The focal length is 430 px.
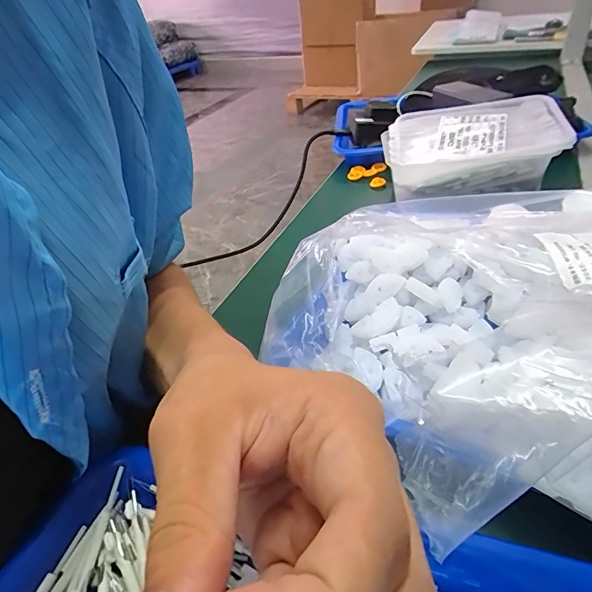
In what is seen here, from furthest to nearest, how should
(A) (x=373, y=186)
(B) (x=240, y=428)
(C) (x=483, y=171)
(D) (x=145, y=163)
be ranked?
1. (A) (x=373, y=186)
2. (C) (x=483, y=171)
3. (D) (x=145, y=163)
4. (B) (x=240, y=428)

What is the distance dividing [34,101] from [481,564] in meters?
0.257

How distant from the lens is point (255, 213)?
2.068m

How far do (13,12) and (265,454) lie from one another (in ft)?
0.568

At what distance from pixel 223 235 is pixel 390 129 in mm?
1429

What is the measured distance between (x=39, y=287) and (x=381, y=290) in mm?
225

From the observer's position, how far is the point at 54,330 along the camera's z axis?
0.500 ft

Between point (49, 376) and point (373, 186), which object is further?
point (373, 186)

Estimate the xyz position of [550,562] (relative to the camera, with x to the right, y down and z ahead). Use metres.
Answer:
(0.103, 0.108, 0.169)

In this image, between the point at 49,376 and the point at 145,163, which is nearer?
the point at 49,376

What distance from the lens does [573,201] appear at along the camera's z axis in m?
0.302

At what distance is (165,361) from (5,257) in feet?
0.343

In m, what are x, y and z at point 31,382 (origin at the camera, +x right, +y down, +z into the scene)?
(-0.093, 0.031, 0.153)

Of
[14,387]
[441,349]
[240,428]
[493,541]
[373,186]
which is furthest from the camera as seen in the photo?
[373,186]

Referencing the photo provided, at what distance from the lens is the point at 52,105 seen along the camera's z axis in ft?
0.546

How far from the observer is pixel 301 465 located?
0.379ft

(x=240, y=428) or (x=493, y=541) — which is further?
(x=493, y=541)

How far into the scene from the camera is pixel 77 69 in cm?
17.2

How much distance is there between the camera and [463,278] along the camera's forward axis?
0.349 meters

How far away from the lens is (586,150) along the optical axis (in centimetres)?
53.6

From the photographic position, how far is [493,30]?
3.012 feet

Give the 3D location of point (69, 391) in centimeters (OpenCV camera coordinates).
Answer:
(-8.8, 3.7, 16.8)
